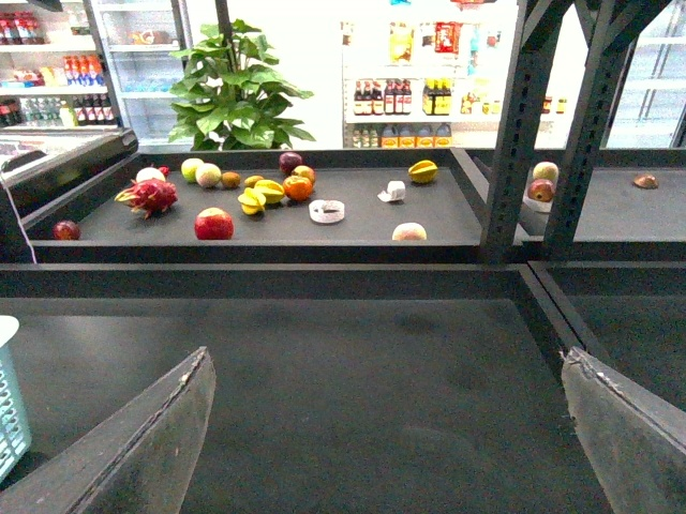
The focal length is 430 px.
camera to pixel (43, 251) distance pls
Around 37 inches
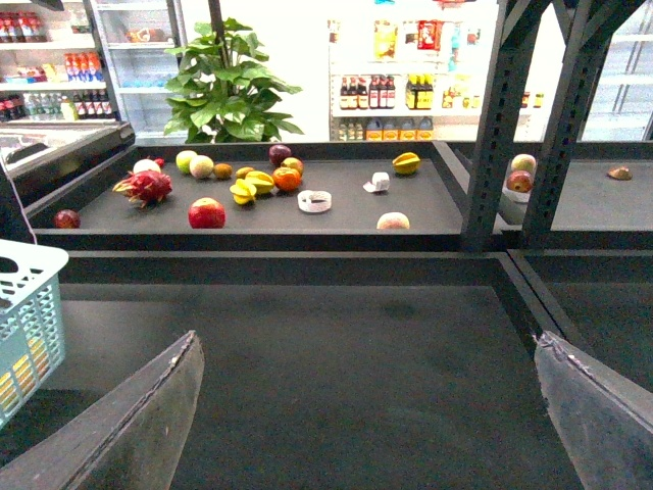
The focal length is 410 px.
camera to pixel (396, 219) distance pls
Around 40 inches
